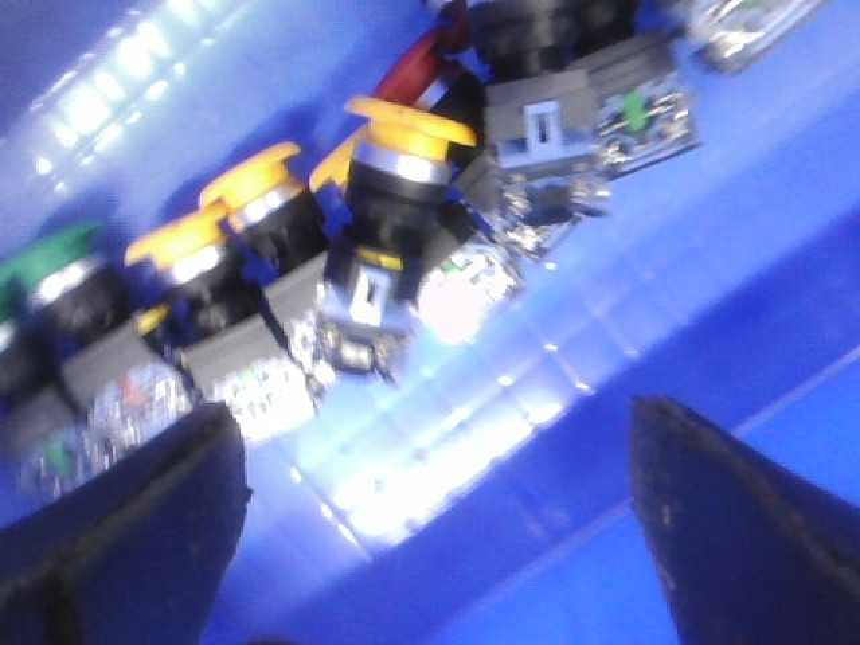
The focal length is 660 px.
<question>Compute the x-y correction (gripper frame, no approach) needed to point the gripper at the red button at (419, 62).</question>
<answer>Left 0.1 centimetres, up 6.7 centimetres</answer>
<question>Vertical offset of the green button at (47, 262) w.r.t. gripper axis, tool frame.</question>
<answer>Up 0.5 centimetres</answer>
<question>How much do I need to move up or down, in my own frame, to center the gripper on the yellow buttons at (403, 147)?</question>
<answer>Up 4.6 centimetres</answer>
<question>What is the projected distance from the fingertips to the green button at (47, 262) along the approach direction?</question>
<answer>11.2 centimetres</answer>
<question>What's the depth to the yellow buttons at (403, 147)?</question>
<answer>18.0 centimetres</answer>
<question>After going 20 centimetres forward, am I still short of the red button at (419, 62)? Reply YES or NO.</question>
<answer>NO</answer>
